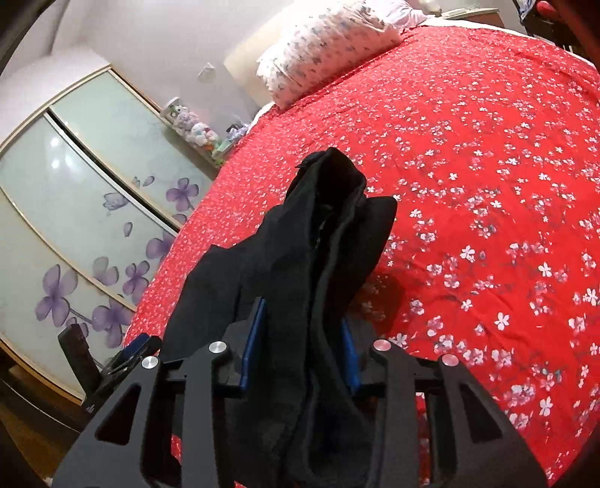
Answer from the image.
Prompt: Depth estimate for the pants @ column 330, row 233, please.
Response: Roughly 4.8 in

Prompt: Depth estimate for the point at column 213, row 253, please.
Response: Roughly 14.3 in

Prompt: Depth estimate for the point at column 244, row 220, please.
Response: Roughly 18.5 in

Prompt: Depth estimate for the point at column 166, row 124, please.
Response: Roughly 77.1 in

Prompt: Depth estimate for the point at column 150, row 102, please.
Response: Roughly 70.5 in

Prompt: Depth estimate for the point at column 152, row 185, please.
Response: Roughly 69.7 in

